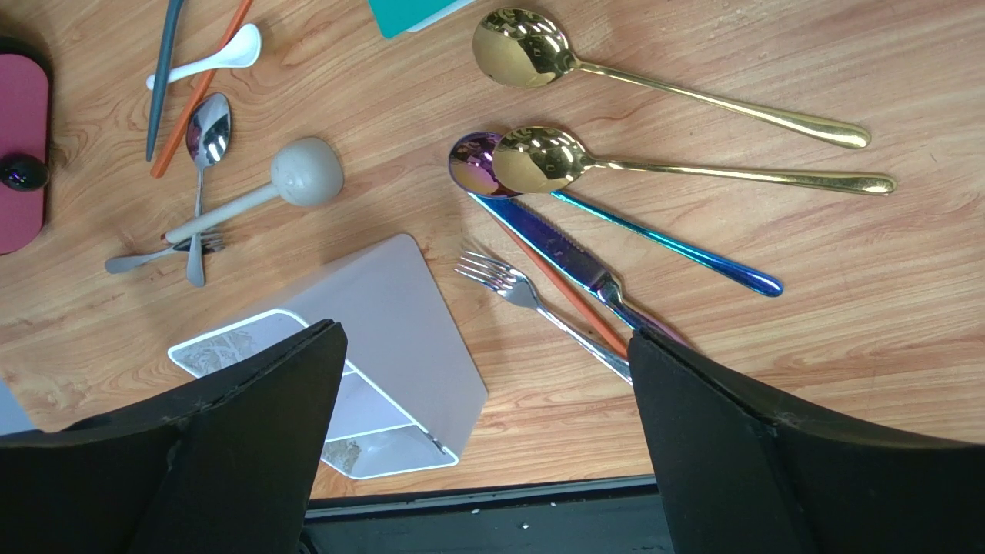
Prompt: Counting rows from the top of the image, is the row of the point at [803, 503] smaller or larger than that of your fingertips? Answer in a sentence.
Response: The row number is larger for the point at [803, 503].

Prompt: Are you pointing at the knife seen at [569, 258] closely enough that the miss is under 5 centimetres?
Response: no

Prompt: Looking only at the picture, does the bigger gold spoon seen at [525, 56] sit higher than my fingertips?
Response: Yes.

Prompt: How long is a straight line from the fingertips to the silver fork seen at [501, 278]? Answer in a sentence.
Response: The gap from the gripper tips to the silver fork seen at [501, 278] is around 19.1 centimetres.

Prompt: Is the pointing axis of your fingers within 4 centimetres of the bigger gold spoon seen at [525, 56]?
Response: yes

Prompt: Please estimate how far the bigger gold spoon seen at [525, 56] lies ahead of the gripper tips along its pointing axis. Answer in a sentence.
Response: In the pointing direction, the distance still to close between the jaws and the bigger gold spoon seen at [525, 56] is 18.0 centimetres.

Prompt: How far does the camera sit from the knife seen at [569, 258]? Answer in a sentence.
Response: In camera coordinates, the knife seen at [569, 258] has a depth of 31.6 centimetres.

